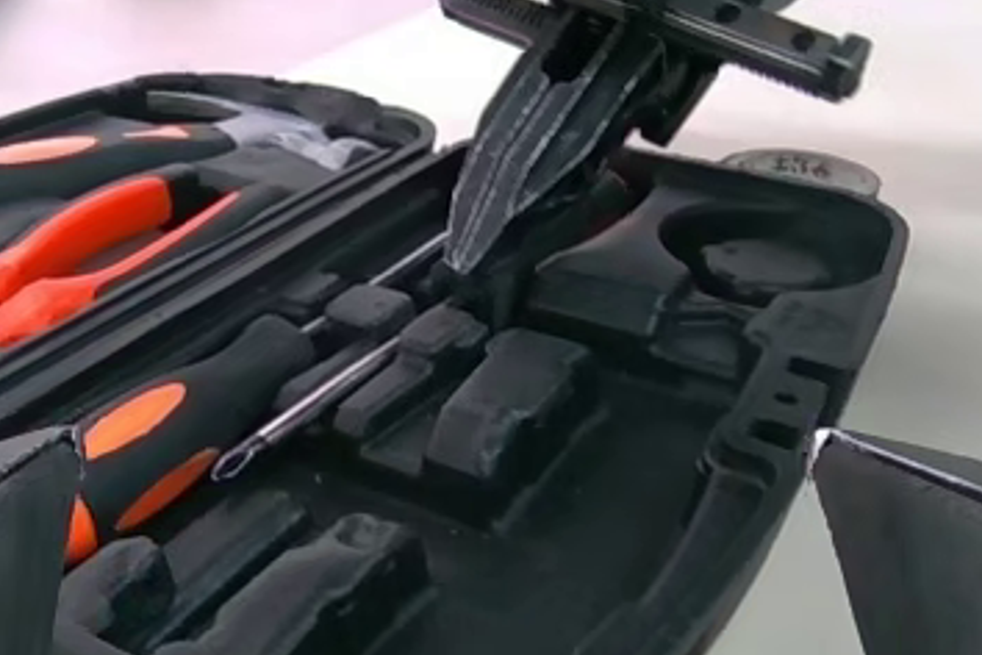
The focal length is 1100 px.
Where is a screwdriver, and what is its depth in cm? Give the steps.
Location: (151, 442)
Edges: (158, 381), (212, 462)
Apparent span = √((212 − 158)² + (462 − 381)²) = 97 px
Actual span ≈ 2.1 cm
Distance = focal length × actual span / apparent span = 1100 × 2.1 / 97 = 23.8 cm
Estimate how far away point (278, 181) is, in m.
0.329
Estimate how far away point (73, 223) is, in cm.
29.6
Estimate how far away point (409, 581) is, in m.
0.193
